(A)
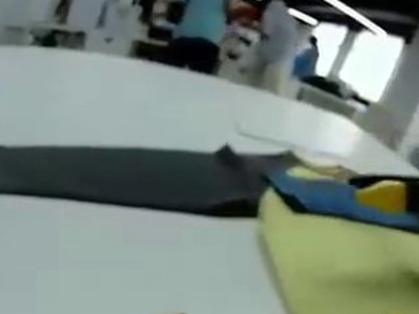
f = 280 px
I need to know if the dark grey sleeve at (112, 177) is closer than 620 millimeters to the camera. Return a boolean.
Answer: True
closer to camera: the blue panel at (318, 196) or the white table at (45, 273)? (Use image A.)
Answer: white table
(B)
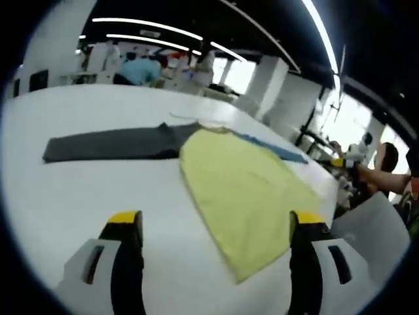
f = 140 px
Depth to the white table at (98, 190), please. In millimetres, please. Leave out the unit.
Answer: 134
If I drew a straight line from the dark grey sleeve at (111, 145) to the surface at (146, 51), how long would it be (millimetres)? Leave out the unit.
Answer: 5970
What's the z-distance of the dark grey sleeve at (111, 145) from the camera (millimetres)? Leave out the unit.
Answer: 217
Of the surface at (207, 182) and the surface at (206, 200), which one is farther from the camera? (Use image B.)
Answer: surface at (207, 182)
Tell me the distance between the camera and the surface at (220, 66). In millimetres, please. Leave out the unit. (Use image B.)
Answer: 5331
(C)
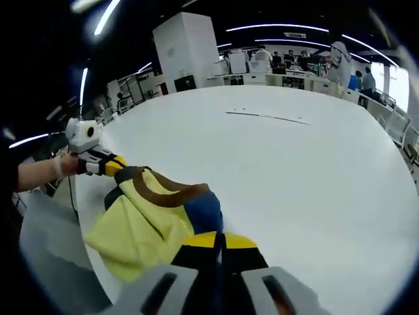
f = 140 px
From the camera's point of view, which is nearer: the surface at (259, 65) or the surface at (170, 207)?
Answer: surface at (170, 207)
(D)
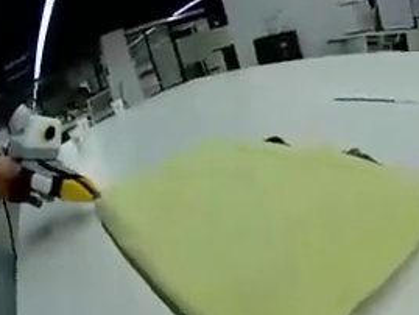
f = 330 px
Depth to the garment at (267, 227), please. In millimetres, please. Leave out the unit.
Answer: 225
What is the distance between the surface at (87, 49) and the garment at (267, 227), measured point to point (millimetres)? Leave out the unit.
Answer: 6318
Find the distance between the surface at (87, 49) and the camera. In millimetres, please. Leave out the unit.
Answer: 5678
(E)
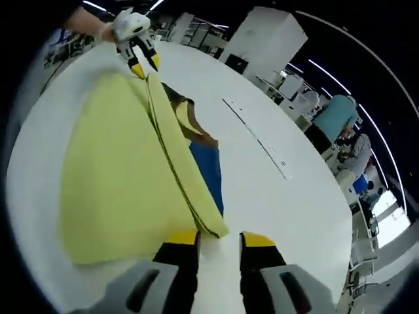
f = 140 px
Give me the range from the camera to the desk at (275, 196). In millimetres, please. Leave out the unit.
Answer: 221
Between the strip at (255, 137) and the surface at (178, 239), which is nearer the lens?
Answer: surface at (178, 239)
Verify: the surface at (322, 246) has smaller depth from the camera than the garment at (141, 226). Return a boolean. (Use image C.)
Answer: True
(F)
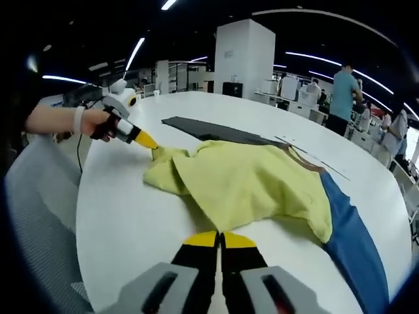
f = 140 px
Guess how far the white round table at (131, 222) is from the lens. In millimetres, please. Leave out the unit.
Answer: 152
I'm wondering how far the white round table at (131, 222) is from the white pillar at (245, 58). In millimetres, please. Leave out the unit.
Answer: 2953
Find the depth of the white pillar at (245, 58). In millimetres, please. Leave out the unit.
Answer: 2032
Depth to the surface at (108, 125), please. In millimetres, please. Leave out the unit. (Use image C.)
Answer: 1033
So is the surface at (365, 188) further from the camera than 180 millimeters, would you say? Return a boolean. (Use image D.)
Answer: True
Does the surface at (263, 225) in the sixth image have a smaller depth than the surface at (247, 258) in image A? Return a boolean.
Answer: True
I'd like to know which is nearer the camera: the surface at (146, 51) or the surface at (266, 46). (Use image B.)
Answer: surface at (266, 46)
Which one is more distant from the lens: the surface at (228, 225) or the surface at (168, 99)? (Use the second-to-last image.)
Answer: surface at (168, 99)
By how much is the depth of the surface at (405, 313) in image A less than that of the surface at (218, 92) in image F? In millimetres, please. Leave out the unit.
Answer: 2669
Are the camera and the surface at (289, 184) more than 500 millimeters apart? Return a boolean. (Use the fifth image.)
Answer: False
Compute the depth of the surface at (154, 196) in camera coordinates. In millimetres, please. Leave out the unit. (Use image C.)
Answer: 182
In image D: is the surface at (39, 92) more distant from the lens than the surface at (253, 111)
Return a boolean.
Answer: True
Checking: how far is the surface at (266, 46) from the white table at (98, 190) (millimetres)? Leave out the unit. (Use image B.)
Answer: 4767
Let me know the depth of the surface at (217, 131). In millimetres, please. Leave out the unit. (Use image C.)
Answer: 361
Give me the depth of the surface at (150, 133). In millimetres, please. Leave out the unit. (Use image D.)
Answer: 793
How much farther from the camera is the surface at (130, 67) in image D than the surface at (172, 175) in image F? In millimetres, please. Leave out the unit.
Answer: 5726
